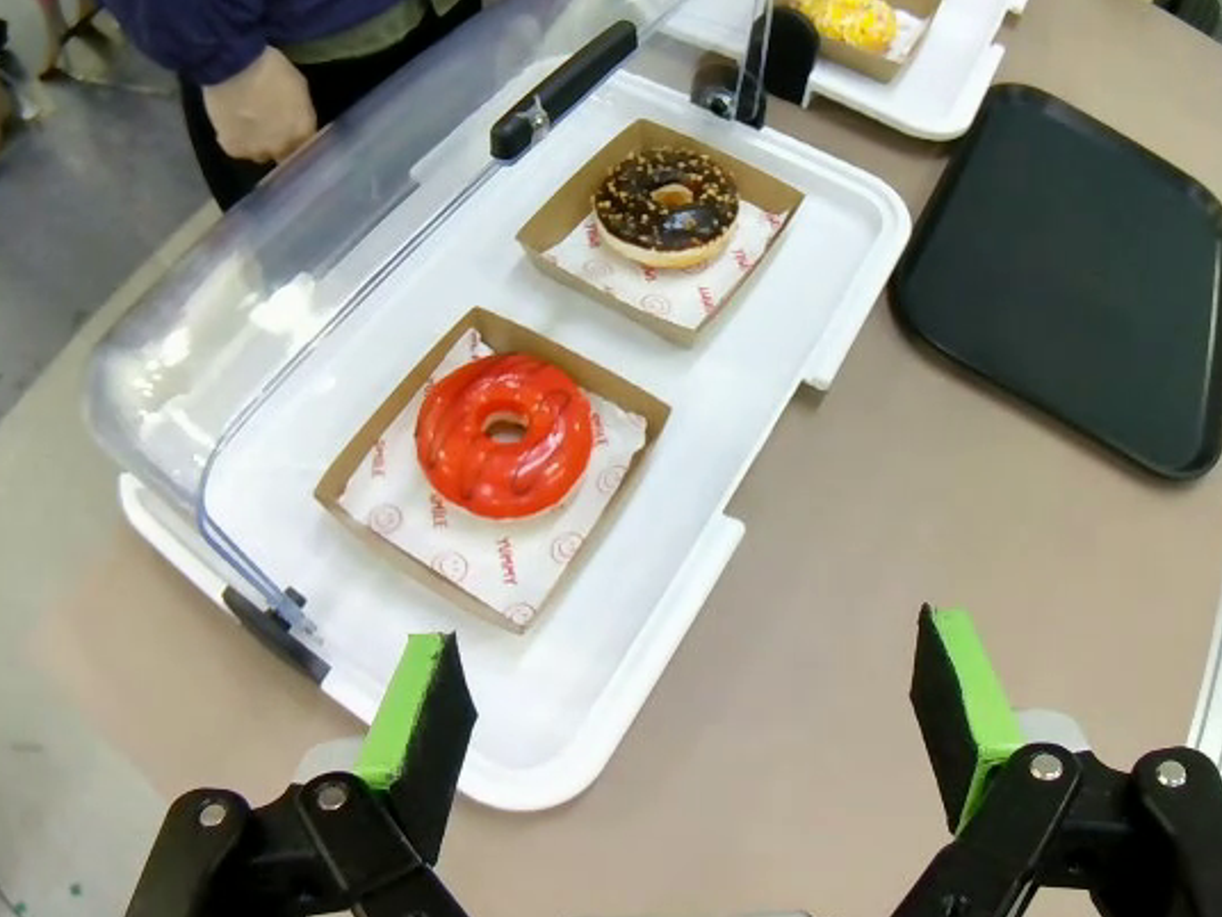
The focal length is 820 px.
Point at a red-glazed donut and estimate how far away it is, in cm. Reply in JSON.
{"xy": [498, 480], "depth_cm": 40.1}
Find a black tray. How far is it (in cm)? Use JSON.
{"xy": [1070, 265], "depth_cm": 55.8}
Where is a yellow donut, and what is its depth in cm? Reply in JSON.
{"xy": [846, 14], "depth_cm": 63.0}
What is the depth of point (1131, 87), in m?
0.704
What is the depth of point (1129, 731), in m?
0.386
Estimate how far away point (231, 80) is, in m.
0.509
